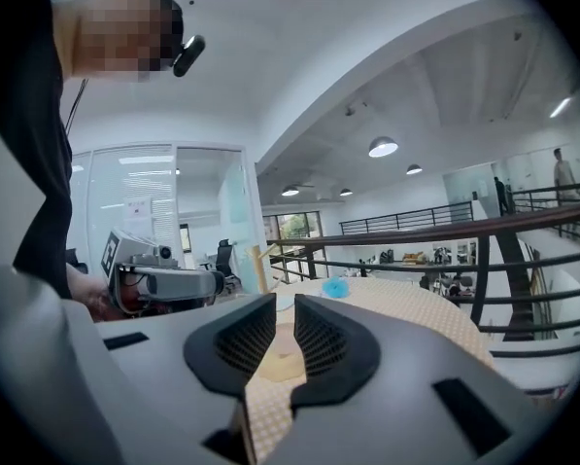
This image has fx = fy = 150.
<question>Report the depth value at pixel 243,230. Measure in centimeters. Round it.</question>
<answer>about 218cm</answer>
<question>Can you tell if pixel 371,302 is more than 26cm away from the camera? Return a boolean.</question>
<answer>true</answer>
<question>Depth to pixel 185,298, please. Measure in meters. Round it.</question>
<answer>about 0.12m</answer>
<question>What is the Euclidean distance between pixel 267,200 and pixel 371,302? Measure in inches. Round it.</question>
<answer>about 194in</answer>
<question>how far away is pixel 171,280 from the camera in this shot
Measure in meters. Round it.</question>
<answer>about 0.12m</answer>
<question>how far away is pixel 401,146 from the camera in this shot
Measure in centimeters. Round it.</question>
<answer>about 392cm</answer>
